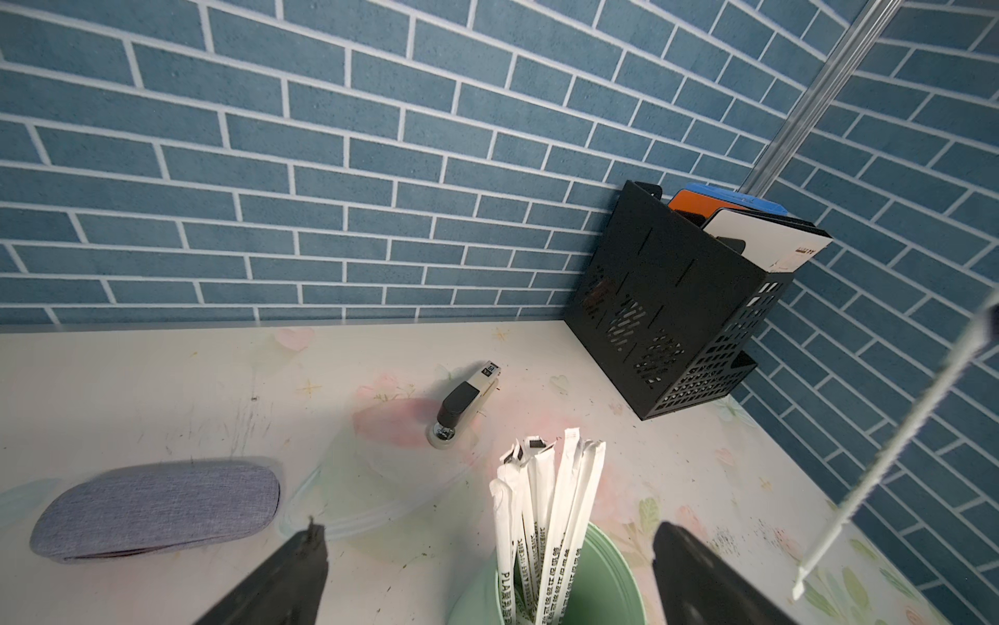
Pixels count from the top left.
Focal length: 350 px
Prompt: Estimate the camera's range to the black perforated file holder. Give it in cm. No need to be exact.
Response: 50 centimeters

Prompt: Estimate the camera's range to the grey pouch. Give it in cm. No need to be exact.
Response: 30 centimeters

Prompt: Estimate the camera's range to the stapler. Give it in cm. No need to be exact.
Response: 43 centimeters

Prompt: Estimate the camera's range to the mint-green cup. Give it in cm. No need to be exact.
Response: 24 centimeters

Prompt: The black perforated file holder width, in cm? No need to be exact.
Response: 34 centimeters

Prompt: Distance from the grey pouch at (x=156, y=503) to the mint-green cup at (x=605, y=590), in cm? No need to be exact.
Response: 37 centimeters

